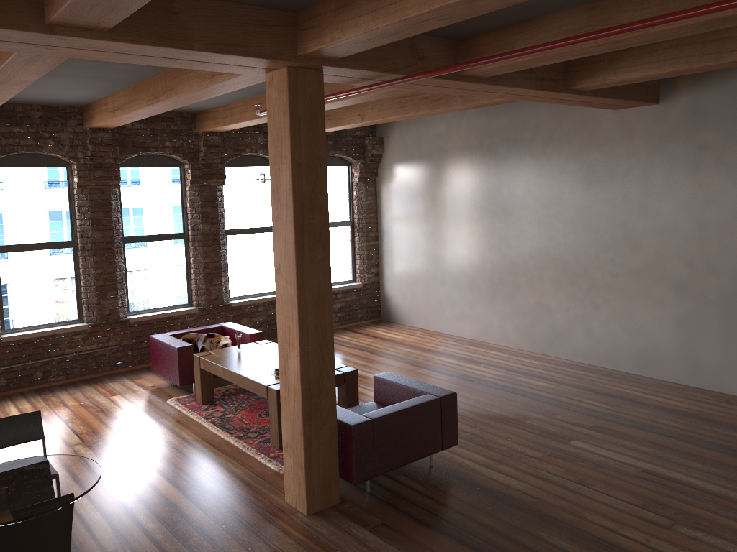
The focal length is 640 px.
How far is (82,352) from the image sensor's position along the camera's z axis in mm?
7985

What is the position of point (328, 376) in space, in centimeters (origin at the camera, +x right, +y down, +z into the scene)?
(-28, 92, 450)

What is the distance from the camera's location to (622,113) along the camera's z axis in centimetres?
731

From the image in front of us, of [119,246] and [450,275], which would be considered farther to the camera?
[450,275]

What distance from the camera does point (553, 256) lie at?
8.21 metres

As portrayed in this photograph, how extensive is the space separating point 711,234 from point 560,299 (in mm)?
2049

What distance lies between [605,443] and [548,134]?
4.09m

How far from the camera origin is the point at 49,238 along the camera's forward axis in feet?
25.9

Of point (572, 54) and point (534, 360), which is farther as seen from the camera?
point (534, 360)

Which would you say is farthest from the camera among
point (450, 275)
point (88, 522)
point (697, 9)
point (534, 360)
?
point (450, 275)

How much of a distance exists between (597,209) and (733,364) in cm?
223

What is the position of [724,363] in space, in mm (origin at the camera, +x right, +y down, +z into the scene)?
(3724, 1223, 6672)

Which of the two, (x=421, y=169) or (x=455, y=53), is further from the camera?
(x=421, y=169)

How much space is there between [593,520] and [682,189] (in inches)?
159

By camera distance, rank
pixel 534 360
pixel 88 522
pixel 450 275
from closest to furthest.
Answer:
1. pixel 88 522
2. pixel 534 360
3. pixel 450 275

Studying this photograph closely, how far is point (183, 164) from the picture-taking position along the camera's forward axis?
8.88m

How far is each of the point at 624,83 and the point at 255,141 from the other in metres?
5.37

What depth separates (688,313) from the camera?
6921 millimetres

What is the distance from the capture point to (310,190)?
432 cm

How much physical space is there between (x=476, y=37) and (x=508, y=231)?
4.32 metres

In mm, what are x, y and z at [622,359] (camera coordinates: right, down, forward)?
(3015, 1347, 7578)

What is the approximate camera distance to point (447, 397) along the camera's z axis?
5.10 m

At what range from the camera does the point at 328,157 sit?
34.1ft
